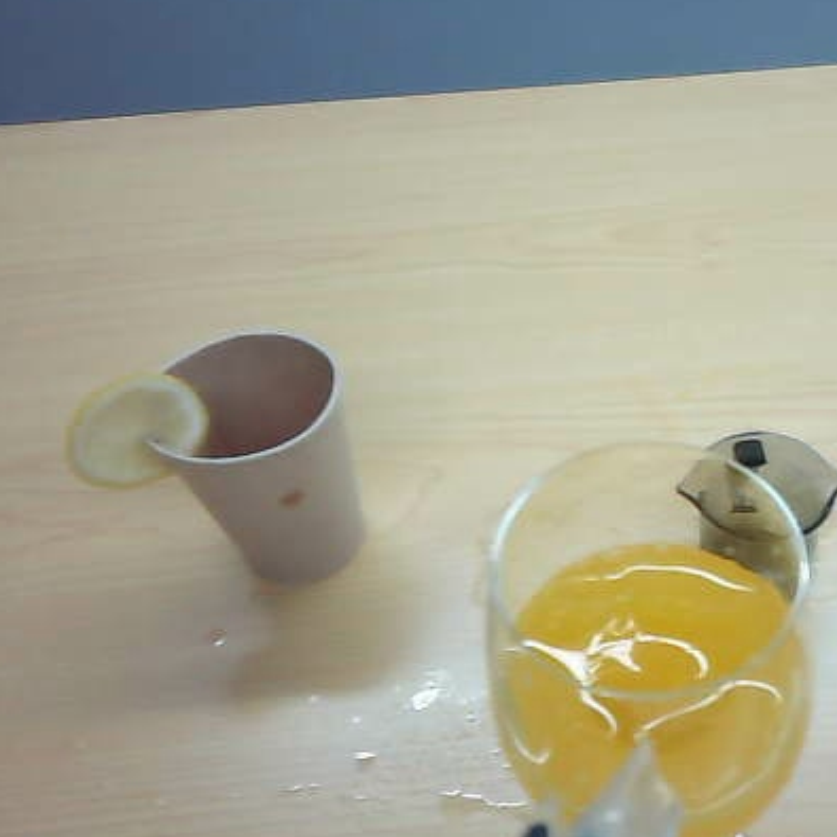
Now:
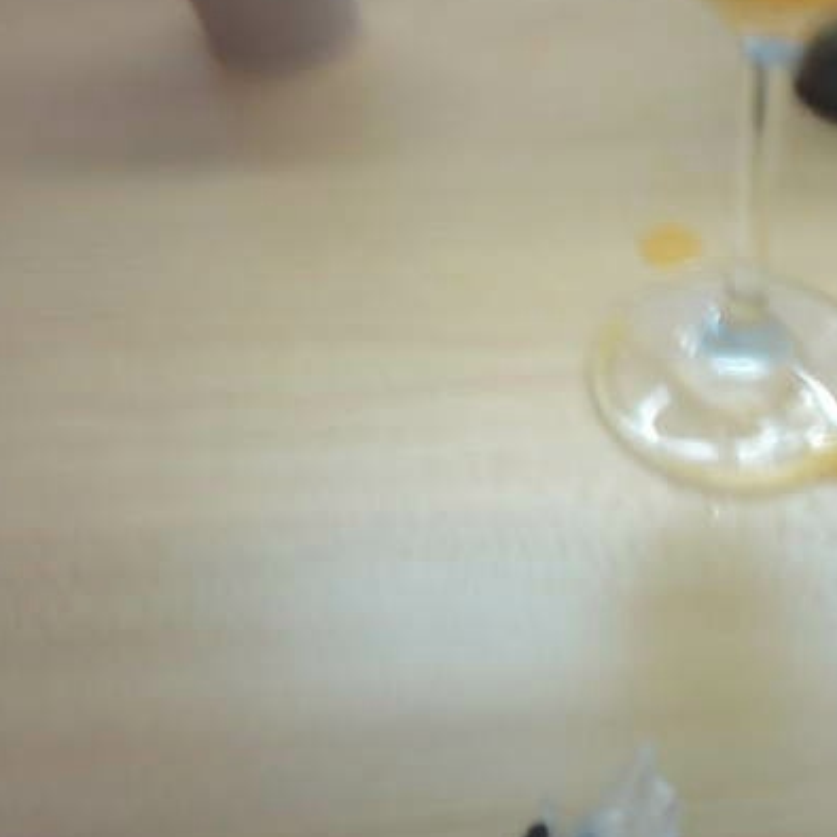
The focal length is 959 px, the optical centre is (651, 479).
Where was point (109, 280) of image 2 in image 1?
[195, 818]
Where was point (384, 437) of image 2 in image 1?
out of view
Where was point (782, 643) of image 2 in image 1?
out of view
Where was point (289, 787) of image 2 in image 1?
out of view
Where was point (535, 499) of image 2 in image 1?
out of view
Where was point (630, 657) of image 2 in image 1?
out of view
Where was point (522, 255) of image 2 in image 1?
[498, 769]
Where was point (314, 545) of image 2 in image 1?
out of view
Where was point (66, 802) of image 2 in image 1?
out of view
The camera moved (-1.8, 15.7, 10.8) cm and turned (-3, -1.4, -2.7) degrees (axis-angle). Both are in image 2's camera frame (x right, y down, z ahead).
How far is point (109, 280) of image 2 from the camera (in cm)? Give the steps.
Same point in image 1: (195, 818)
Lens distortion: small
With the camera's turn undone = (195, 818) rotated by (3, 1.4, 2.7) degrees = (217, 739)
Parallax in y = 739 − 280 = 459 px
Pixels from centre = 739 − 479 = 260 px
Depth = (focal length × move down − pixels from centre × move ahead) ÷ parallax = (959 × 15.7 − 260 × 10.8) ÷ 459 = (15056.3 − 2808) ÷ 459 = 12248.3 ÷ 459 = 26.7 cm
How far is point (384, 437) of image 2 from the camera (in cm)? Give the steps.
Same point in image 1: out of view, so can't triangulate
Depth ≈ 23.6 cm
